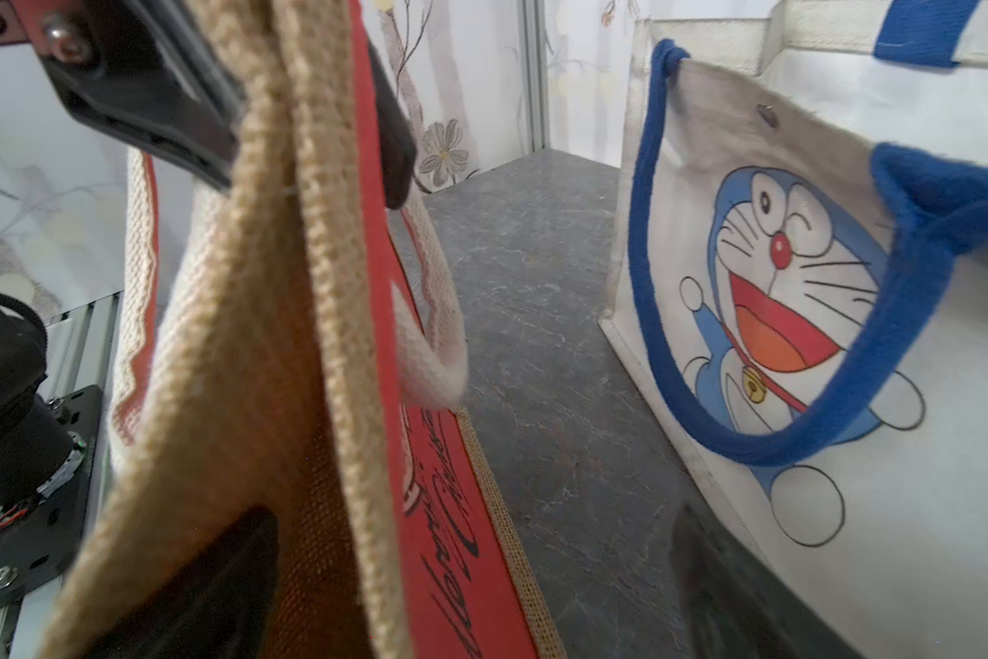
> What's the straight-line gap from fingertip to the white Doraemon tote at (844, 313)? I need it in centimetres. Reply in plain English.
From the fingertips, the distance to the white Doraemon tote at (844, 313) comes to 18.5 cm.
